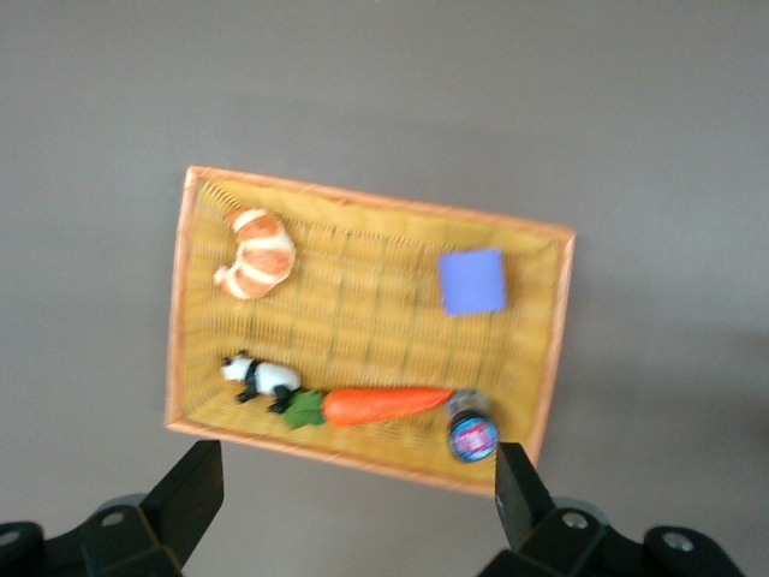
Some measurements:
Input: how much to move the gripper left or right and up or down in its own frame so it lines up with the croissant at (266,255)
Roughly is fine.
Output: left 12 centimetres, then up 7 centimetres
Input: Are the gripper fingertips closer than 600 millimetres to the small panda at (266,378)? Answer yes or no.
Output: yes
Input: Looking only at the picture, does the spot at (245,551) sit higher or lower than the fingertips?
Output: lower
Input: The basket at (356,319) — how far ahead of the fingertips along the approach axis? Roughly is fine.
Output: 37 centimetres
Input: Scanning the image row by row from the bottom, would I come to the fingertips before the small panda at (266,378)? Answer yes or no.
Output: yes
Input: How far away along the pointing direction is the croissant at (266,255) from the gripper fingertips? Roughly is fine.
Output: 33 centimetres
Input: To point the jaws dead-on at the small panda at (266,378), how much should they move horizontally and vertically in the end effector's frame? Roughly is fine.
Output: left 13 centimetres, then down 6 centimetres
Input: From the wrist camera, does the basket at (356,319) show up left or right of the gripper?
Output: left
